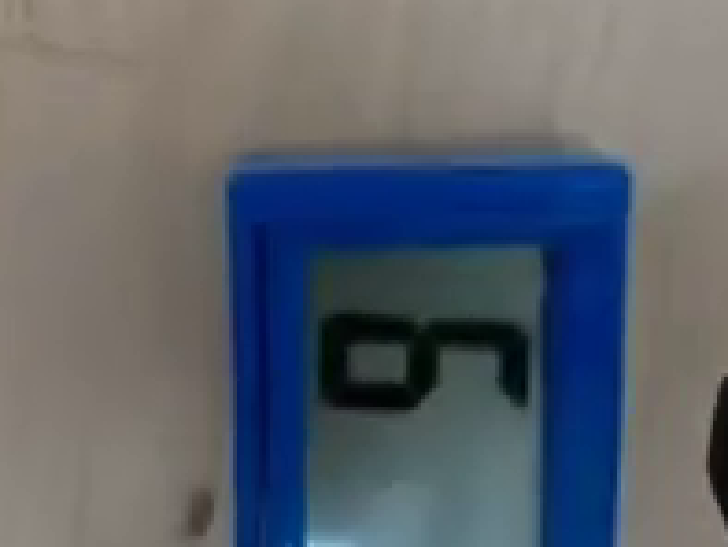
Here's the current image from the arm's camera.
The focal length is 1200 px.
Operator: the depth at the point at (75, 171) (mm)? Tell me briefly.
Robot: The depth is 114 mm.
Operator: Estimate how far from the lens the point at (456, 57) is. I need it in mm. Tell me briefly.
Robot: Looks like 117 mm.
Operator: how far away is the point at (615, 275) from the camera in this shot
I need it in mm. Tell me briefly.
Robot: It's about 115 mm away.
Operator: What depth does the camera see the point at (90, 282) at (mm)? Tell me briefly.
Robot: Roughly 117 mm.
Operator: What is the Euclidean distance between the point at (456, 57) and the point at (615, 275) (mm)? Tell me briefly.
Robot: I get 25 mm.
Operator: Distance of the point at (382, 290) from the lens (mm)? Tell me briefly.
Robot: Roughly 116 mm from the viewpoint.
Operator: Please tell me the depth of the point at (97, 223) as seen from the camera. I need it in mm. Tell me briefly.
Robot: The depth is 116 mm.
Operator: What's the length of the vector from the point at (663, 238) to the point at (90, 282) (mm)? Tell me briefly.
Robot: roughly 56 mm
